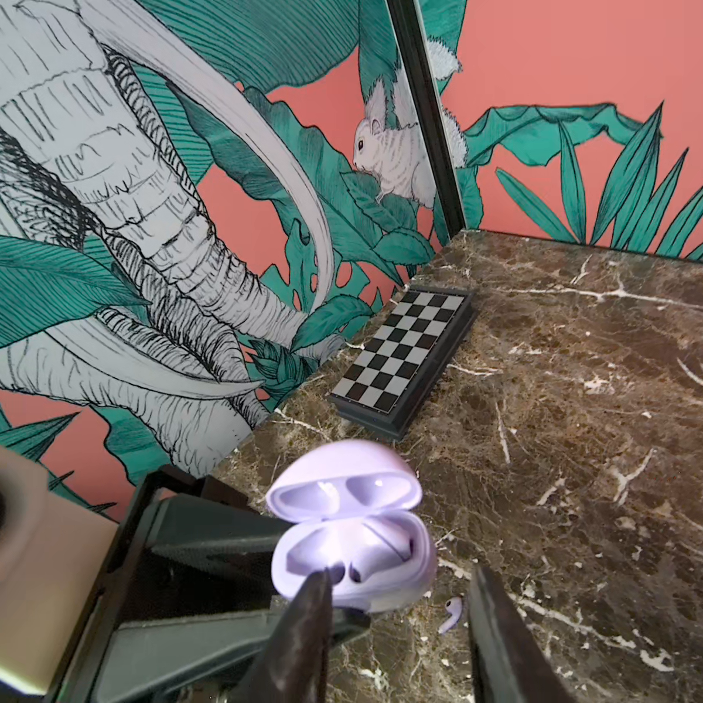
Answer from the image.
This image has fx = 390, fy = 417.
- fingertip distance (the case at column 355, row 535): 2.3 centimeters
